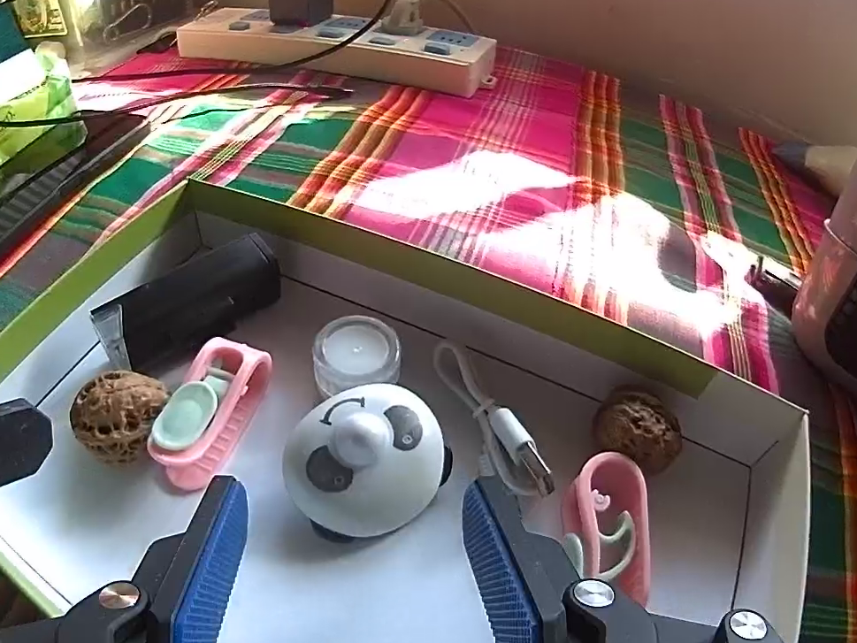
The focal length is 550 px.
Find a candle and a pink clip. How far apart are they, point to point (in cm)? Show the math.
Candle: at (355, 352), depth ≈ 16.5 cm
Pink clip: at (228, 416), depth ≈ 15.1 cm
Offset in the image plane ≈ 4.0 cm
Depth offset = 16.5 − 15.1 = 1.4 cm
Straight-line distance = √(offset in the image plane² + depth offset²) = √(4.0² + 1.4²) = 4.2 cm
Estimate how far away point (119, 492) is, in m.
0.15
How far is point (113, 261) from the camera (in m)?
0.18
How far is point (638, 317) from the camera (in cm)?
20.1
